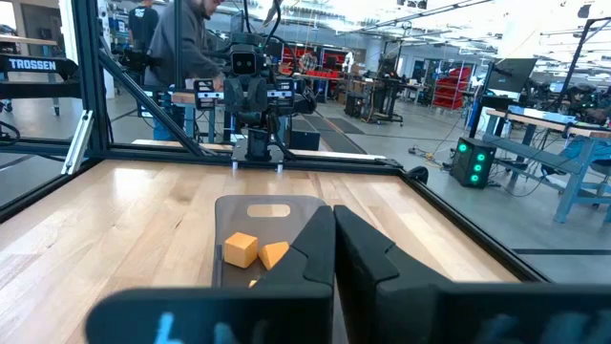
From the image, the width of the plain tan block @ (241, 244) is estimated at 41 millimeters.
